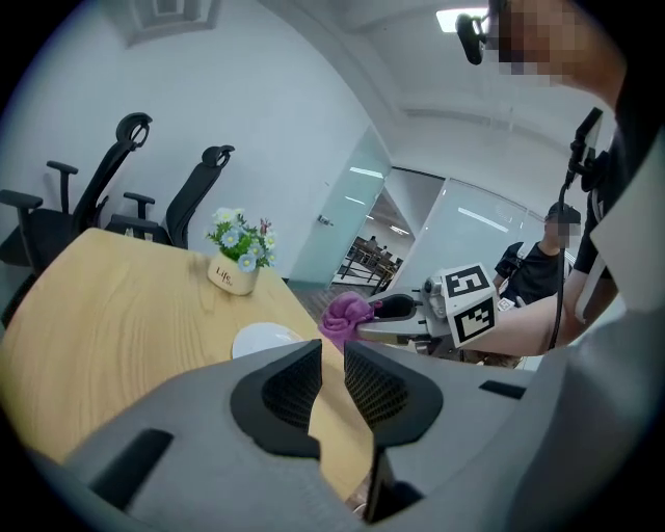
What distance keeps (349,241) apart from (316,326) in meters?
2.11

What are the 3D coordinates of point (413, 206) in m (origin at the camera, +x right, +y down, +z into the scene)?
(1.517, -1.079, 2.679)

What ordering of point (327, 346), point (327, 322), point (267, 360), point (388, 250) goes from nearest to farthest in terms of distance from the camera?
point (267, 360)
point (327, 322)
point (327, 346)
point (388, 250)

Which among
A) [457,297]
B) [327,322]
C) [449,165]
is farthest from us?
[449,165]

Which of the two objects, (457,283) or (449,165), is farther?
(449,165)

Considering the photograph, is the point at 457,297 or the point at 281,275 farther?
the point at 281,275

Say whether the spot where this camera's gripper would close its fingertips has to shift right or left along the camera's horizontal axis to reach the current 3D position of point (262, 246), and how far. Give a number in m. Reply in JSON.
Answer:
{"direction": "left", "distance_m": 0.160}

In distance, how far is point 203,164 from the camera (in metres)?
0.80

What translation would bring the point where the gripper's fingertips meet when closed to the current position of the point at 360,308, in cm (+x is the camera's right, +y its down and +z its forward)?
(3.2, 1.2, 11.1)

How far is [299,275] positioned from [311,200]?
3.329 ft

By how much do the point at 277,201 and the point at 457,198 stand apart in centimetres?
218.8

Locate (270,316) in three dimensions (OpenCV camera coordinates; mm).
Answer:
(-146, 125, 346)

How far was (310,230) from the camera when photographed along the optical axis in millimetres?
1882

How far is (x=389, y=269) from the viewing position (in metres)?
3.30

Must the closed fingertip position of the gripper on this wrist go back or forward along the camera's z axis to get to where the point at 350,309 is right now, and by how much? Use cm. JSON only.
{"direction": "forward", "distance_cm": 11.4}

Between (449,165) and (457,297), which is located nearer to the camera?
(457,297)

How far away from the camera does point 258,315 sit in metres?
0.33

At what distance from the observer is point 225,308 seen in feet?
0.94

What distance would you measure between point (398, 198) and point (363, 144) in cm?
130.6

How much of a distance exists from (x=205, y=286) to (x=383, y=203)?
3.18 m

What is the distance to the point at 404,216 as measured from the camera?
9.291 ft

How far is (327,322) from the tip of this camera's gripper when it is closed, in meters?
0.13

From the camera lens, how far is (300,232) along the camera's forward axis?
181.4cm

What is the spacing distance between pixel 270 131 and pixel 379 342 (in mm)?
1647

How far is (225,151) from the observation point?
75.8 cm

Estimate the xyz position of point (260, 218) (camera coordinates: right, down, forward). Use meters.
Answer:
(-0.706, -0.438, 1.427)

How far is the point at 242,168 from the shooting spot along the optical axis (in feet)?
3.62
